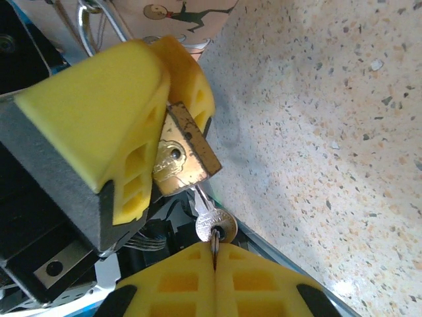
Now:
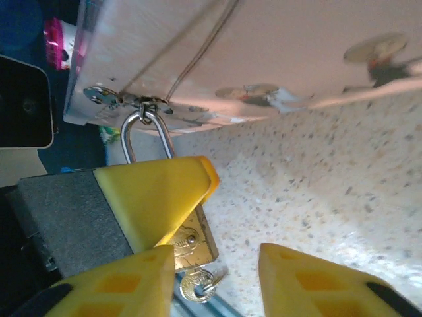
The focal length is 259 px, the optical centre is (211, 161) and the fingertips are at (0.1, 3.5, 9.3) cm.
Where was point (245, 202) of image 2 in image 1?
[317, 149]
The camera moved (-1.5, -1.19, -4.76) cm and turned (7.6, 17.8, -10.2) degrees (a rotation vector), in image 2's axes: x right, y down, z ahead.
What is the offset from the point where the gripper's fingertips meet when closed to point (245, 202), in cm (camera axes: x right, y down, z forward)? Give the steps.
Match in image 1: (317, 149)
Lens distortion: small
Corrected for the turn = (317, 149) rotated by (-7.6, -17.8, 10.2) degrees = (229, 194)
Shift in x = 229 - 245 = -16 px
Pixels from centre = 229 - 211 = 18 px
Depth = (focal length × move right - pixels from centre × move ahead) / shift = (259 × (-1.5) - 18 × (-4.76)) / (-16) = (-388.5 - (-85.68)) / (-16) = -302.82 / (-16) = 18.9 cm
Right of the camera = (x - centre x) × depth / focal length = (245 - 211) × 18.9 / 259 = 2.5 cm
Down from the camera = (y - centre y) × depth / focal length = (202 - 161) × 18.9 / 259 = 3.0 cm
From the fingertips = (right, down, depth) - fingertips = (2.5, 3.0, 18.9) - (0.1, 3.5, 9.3) = (2.4, -0.5, 9.6) cm
Would the fingertips close on that exact spot? no
